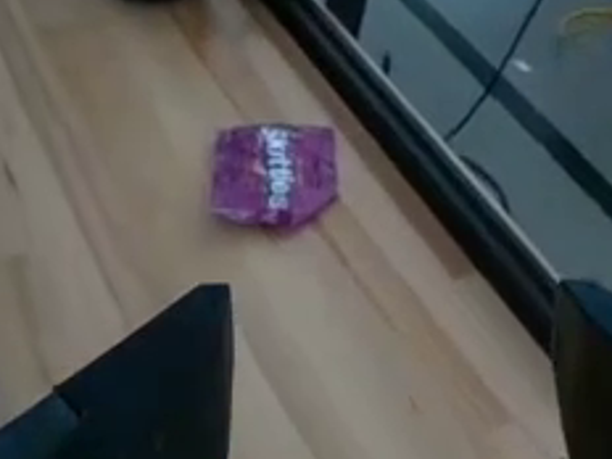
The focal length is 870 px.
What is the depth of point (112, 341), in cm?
38.7
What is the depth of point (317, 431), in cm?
37.0
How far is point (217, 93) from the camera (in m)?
0.518
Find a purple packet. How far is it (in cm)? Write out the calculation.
Location: (275, 156)
Edges: (214, 176), (336, 176)
Size in the image = 336 - 214 = 122 px
Real size: about 6.6 cm
Distance from the camera = focal length * real size / size in the image = 870 * 6.6 / 122 = 47.1 cm
